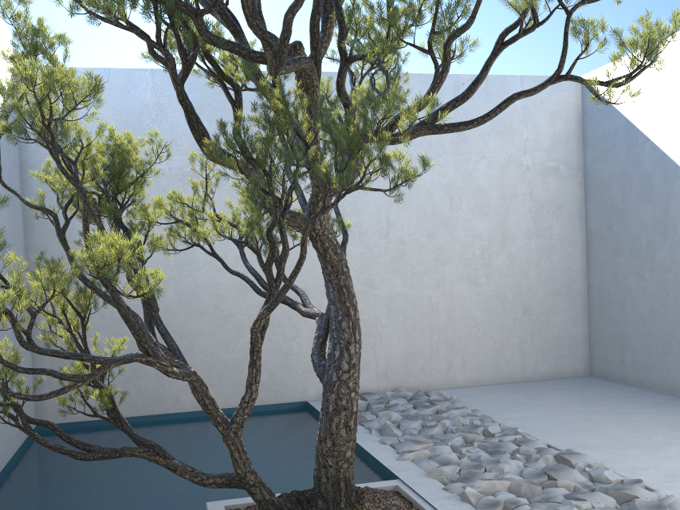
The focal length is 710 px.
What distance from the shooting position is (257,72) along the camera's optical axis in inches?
113

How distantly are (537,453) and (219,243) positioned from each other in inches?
118

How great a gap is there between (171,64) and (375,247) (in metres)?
3.96

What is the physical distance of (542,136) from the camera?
6509 millimetres

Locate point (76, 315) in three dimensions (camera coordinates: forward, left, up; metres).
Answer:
(2.89, 1.09, -0.25)

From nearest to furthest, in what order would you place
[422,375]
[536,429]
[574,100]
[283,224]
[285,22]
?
[285,22]
[283,224]
[536,429]
[422,375]
[574,100]

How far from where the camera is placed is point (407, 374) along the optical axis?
6.12m

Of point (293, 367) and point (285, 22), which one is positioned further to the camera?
point (293, 367)

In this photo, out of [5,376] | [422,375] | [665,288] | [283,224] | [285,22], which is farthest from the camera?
[422,375]

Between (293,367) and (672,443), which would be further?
(293,367)

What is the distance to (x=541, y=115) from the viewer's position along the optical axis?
6510 millimetres

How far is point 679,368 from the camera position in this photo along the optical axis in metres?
5.47

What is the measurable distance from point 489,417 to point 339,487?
92.7 inches

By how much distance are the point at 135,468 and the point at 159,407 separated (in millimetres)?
1389

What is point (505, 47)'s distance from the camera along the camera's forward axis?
2.37m

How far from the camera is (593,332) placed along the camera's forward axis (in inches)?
256

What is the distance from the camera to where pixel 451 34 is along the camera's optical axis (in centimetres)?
215

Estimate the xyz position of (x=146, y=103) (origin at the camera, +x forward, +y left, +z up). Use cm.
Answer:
(561, 153, 119)

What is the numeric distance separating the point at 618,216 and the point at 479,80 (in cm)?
424

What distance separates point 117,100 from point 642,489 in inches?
178

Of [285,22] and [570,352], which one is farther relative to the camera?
[570,352]

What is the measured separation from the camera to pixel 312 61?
95.2 inches

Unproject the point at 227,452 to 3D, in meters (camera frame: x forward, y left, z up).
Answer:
(4.49, 0.73, -1.28)
